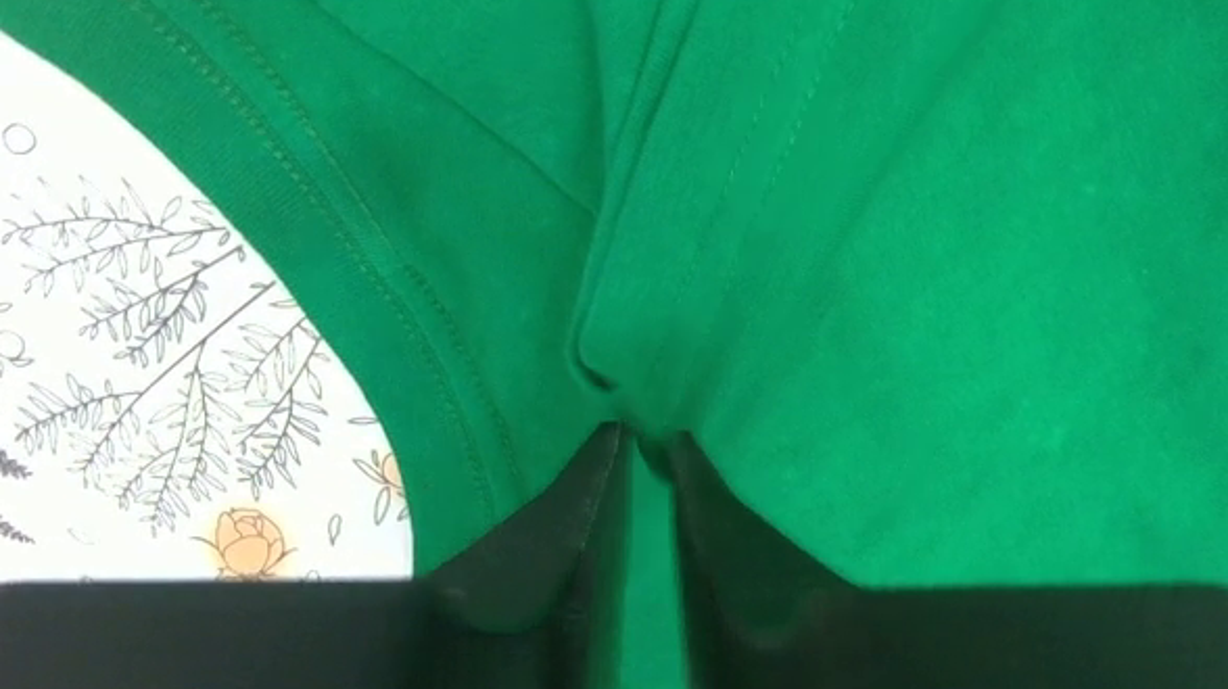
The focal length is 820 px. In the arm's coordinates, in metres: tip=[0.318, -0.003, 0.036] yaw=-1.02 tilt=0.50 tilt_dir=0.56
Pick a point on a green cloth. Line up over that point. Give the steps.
Green cloth: pixel (899, 163)
Spot straight below the gripper: (645, 407)
Error right in the image ≈ 0.046 m
Error up in the image ≈ 0.048 m
Image right, in the arm's axes = (cos(yaw), sin(yaw)) = (cos(-1.02), sin(-1.02)) = (0.523, -0.852)
Image up, in the arm's axes = (-sin(yaw), cos(yaw)) = (0.852, 0.523)
Move = error right · image right + error up · image up = 0.046 · (0.523, -0.852) + 0.048 · (0.852, 0.523) = (0.065, -0.014) m
Goal = tip + move = (0.318, -0.003) + (0.065, -0.014) = (0.383, -0.017) m
Length of the move = √(0.065² + (-0.014)²) = 0.066 m
Lined up before the move (within 0.02 m)? 0.066 ≥ 0.02, so no
